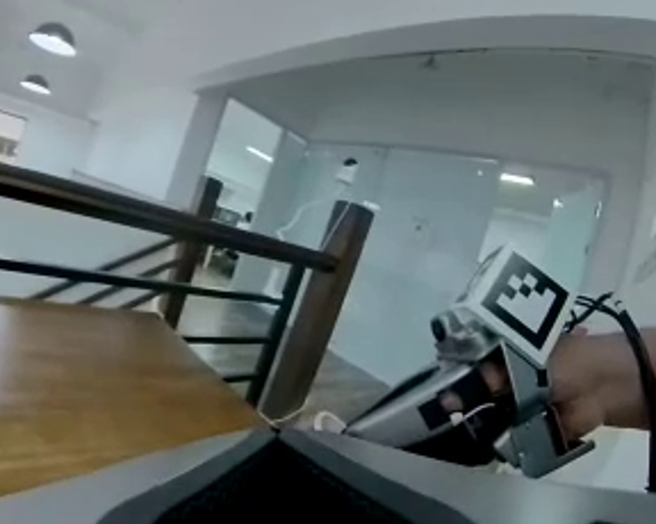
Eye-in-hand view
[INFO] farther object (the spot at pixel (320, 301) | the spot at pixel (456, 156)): spot at pixel (456, 156)
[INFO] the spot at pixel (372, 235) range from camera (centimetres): 368
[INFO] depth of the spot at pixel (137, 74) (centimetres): 369
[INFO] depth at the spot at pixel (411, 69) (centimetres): 295
